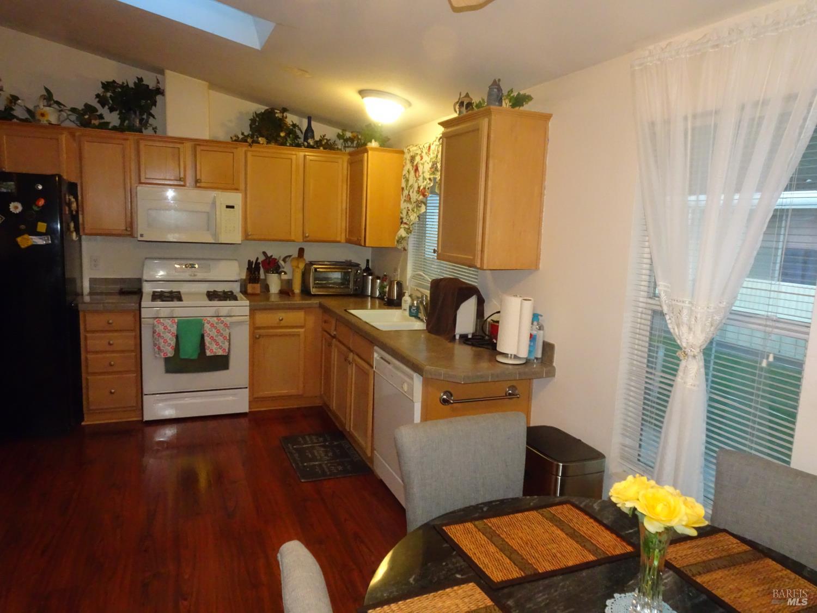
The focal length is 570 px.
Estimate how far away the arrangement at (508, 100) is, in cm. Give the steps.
Edges: (475, 101), (532, 100)
True size ≈ 29.0 cm
Size in pixels = √((532 - 475)² + (101 - 100)²) = 57 px
Depth = focal length × true size / size in pixels = 570 × 29.0 / 57 = 290.0 cm
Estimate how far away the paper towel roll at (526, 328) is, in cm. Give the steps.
Edges: (529, 297), (524, 359)
True size ≈ 32.1 cm
Size in pixels = √((529 - 524)² + (359 - 297)²) = 62 px
Depth = focal length × true size / size in pixels = 570 × 32.1 / 62 = 295.1 cm
